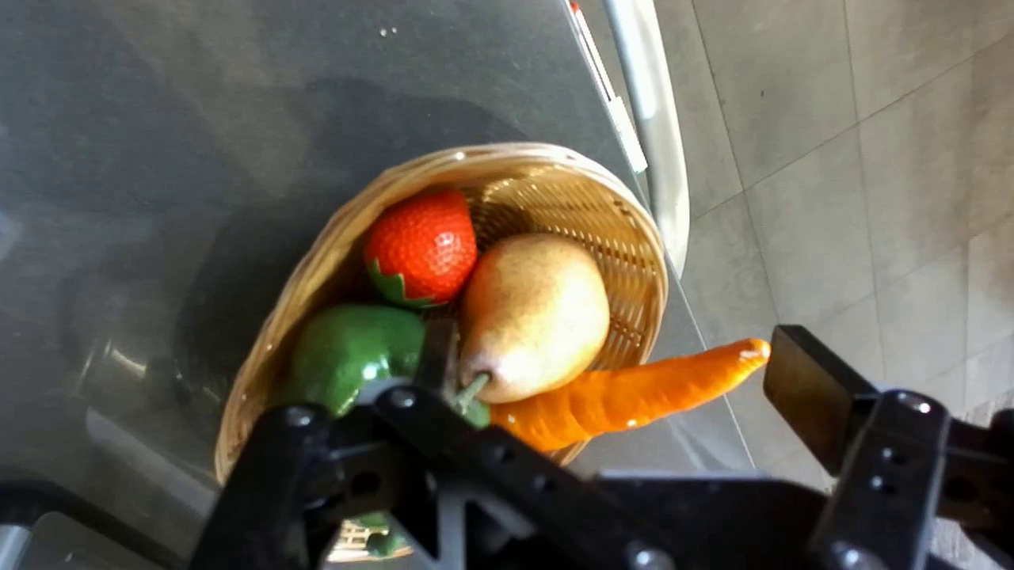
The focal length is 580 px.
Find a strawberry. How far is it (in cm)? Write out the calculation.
Location: (421, 240)
Edge pixels: (366, 262), (475, 240)
Apparent size = sqrt((475 - 366)^2 + (262 - 240)^2) = 111 px
Actual size: about 4.3 cm
Distance from the camera = focal length * actual size / apparent size = 580 * 4.3 / 111 = 22.5 cm
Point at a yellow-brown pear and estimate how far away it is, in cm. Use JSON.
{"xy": [533, 303], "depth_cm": 20.8}
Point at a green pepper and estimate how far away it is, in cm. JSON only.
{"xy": [360, 339], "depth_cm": 20.6}
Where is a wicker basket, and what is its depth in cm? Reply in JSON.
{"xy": [536, 188], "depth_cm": 23.8}
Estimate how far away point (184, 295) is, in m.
0.253
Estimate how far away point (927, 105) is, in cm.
143.3
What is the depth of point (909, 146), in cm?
149.2
